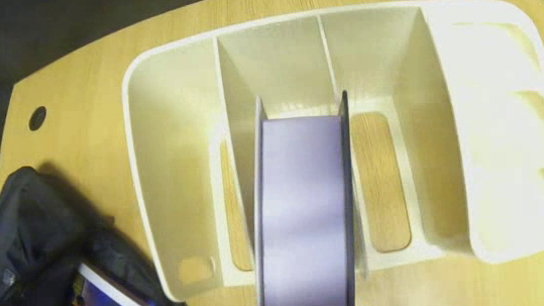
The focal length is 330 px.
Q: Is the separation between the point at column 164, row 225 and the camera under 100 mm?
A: No
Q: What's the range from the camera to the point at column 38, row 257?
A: 337 mm
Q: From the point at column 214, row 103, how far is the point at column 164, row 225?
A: 165 mm
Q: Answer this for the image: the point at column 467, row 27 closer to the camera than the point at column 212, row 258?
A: Yes
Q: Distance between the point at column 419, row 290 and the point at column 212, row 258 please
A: 240 mm
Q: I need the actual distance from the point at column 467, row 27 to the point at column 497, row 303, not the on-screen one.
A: 333 mm
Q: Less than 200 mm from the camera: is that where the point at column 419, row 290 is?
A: No
